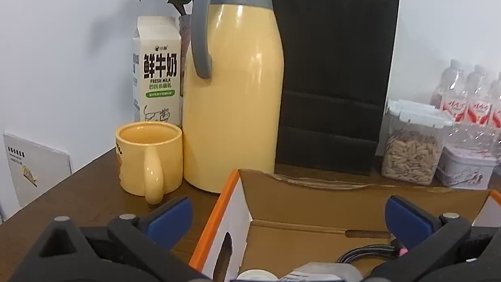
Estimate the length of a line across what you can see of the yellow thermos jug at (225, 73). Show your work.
Physical size: about 13.1 cm
Endpoints: (185, 70), (282, 79)
Apparent size = sqrt((282 - 185)^2 + (79 - 70)^2) = 97 px
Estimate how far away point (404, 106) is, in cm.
51.9
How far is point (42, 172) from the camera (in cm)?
76.7
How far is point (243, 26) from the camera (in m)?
0.359
